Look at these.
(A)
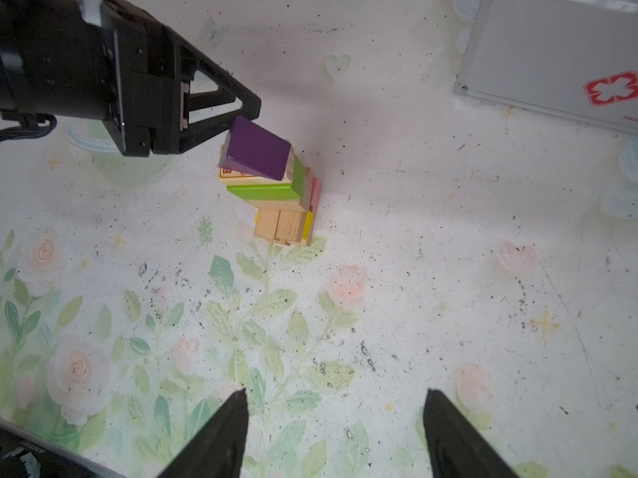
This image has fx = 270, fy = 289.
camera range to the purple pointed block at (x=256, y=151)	20 cm.
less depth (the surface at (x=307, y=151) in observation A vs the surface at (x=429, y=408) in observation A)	The surface at (x=429, y=408) in observation A.
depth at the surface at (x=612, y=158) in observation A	25 cm.
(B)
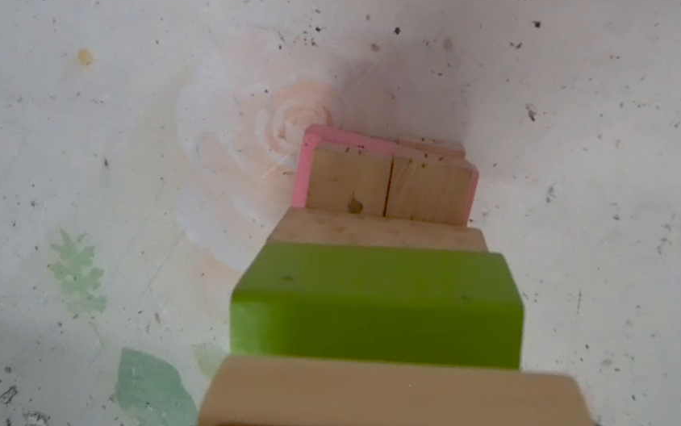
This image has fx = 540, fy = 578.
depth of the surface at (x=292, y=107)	21 cm.
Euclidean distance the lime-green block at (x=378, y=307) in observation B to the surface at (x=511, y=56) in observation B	12 cm.
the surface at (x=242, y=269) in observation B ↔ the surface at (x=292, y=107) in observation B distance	7 cm.
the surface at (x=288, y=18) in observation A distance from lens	38 cm.
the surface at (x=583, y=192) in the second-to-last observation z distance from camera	25 cm.
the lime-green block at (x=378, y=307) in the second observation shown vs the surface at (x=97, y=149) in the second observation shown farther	The surface at (x=97, y=149) in the second observation shown.
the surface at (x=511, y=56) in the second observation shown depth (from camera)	19 cm.
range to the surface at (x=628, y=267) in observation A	23 cm.
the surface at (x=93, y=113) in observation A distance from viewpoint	17 cm.
